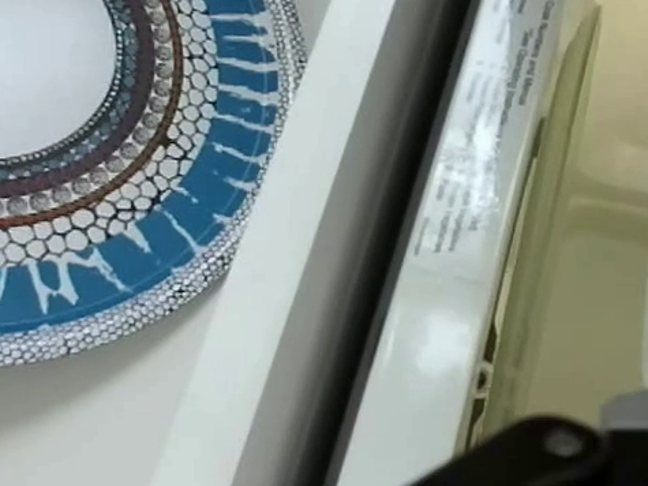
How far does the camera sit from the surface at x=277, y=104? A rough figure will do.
29 inches
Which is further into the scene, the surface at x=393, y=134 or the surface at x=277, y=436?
The surface at x=393, y=134
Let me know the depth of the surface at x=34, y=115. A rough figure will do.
27 inches
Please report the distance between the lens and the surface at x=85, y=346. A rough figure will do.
26 inches
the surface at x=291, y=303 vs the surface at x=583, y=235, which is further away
The surface at x=583, y=235
